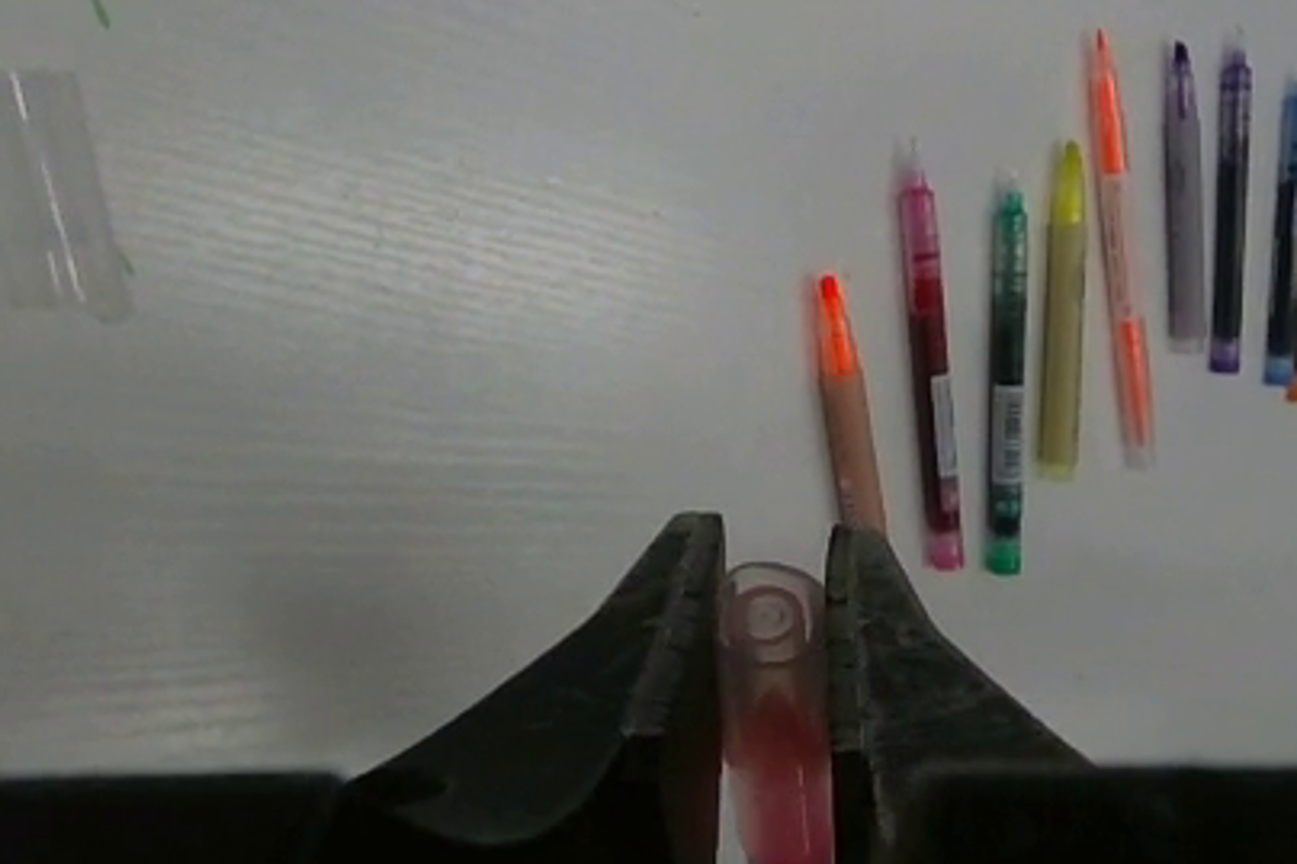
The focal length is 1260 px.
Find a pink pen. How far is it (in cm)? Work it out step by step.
Pixel: (916, 197)
Edge pixels: (913, 146), (946, 568)
Size in the image = sqrt((946 - 913)^2 + (568 - 146)^2) = 423 px
Real size ≈ 12.1 cm
Depth = focal length * real size / size in the image = 1260 * 12.1 / 423 = 36.0 cm
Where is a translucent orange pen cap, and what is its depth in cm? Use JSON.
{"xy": [836, 338], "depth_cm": 32.8}
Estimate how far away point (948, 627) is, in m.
0.376
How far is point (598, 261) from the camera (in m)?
0.285
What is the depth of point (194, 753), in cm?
23.7
